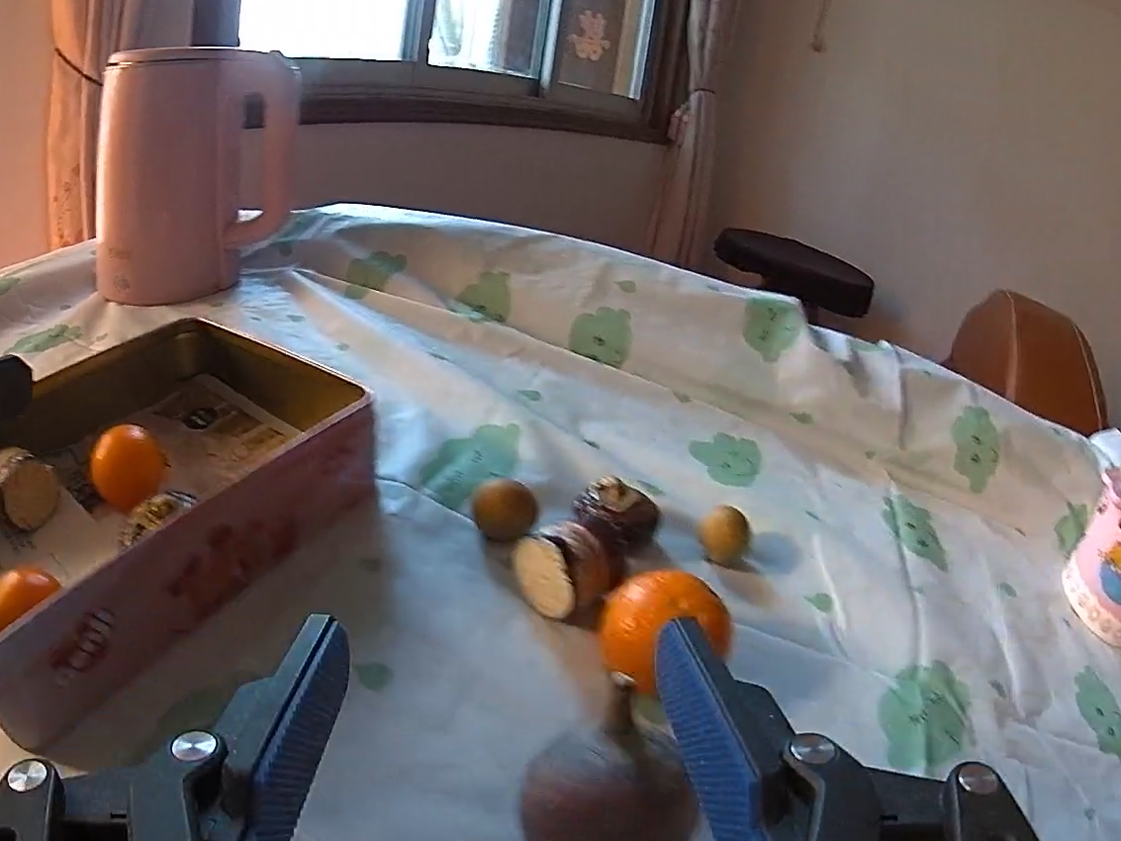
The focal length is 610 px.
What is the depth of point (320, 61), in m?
1.104
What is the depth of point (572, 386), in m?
0.380
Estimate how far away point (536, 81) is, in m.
1.618
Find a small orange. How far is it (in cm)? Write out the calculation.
Position in the image: (648, 600)
Edge pixels: (604, 657), (717, 595)
Size in pixels = √((717 - 604)² + (657 - 595)²) = 129 px
Physical size ≈ 4.4 cm
Distance = focal length × physical size / size in pixels = 610 × 4.4 / 129 = 20.8 cm
